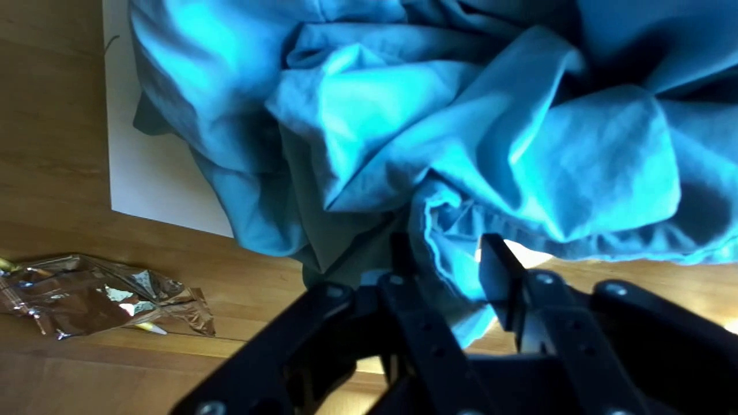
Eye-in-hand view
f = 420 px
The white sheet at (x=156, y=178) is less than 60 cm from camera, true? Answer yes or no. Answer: Yes.
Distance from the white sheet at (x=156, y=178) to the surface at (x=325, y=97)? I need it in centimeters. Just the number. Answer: 19.4
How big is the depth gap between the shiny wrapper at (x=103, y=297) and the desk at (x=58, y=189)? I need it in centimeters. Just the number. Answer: 6.6
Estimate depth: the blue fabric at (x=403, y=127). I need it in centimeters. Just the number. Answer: 15.3
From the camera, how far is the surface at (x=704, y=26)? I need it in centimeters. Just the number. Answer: 11.9
